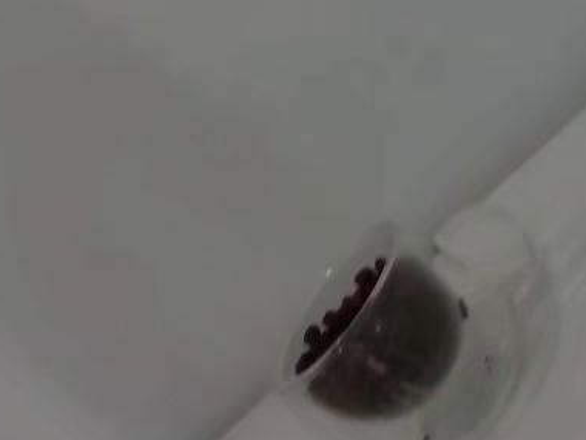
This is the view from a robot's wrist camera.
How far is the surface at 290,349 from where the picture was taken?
0.412 meters
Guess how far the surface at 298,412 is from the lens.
0.577 meters
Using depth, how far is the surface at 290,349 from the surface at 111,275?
0.266 meters
